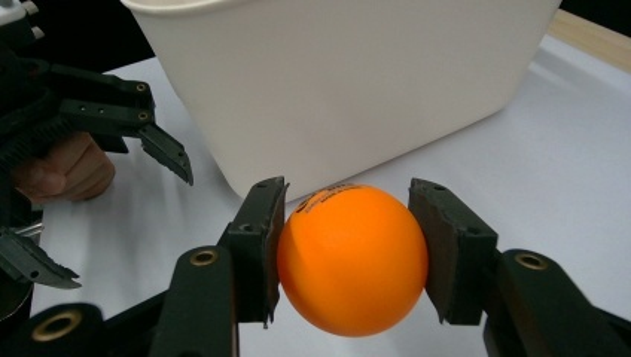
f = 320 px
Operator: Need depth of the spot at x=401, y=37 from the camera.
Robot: 6.3 in.
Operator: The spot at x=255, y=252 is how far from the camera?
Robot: 2.7 in.
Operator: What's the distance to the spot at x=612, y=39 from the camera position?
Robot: 14.2 in.
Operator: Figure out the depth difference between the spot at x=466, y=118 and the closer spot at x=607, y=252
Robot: 2.1 in.
